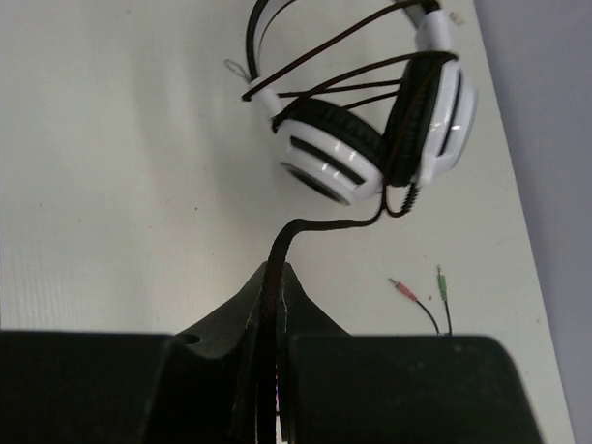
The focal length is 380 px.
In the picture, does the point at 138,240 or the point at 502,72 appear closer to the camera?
the point at 138,240

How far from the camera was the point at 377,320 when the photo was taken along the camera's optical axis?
18.61 inches

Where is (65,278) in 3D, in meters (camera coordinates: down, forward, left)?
(0.054, 0.358, 0.223)

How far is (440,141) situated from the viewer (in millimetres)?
263

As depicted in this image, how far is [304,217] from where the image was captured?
46.5 cm

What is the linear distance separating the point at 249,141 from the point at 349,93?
0.170 meters

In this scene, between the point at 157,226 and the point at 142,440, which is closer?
the point at 142,440

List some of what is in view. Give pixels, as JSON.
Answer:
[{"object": "black braided cable", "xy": [349, 89]}]

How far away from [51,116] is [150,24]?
15.8cm

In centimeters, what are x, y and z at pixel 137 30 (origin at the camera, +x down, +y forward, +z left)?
(-22.2, 43.7, 18.3)

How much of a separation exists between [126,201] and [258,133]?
0.174m

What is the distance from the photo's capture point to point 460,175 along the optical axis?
22.57 inches

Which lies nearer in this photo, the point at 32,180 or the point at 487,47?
the point at 32,180

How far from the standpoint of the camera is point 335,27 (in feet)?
1.784

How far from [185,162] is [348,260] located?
0.228 m

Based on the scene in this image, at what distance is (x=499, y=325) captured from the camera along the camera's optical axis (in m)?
0.542

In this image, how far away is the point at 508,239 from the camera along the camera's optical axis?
1.909 feet

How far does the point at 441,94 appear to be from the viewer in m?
0.259
